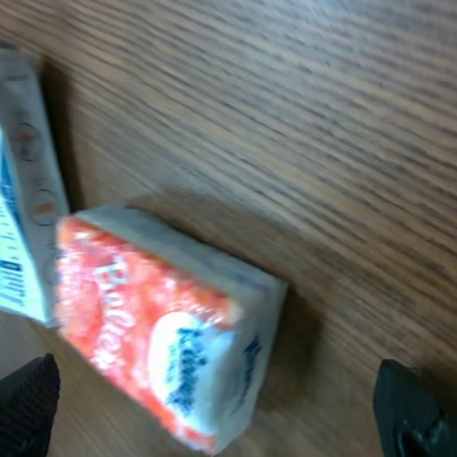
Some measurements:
Q1. how much to nudge the hand left or right for the packet at (166, 306)
A1. left: 13mm

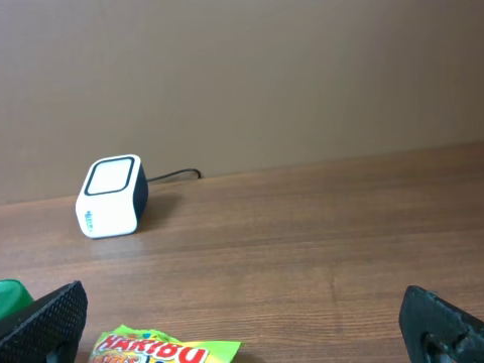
Q2. how much to nudge the hand left or right for the packet at (126, 346)
A2. left: 97mm

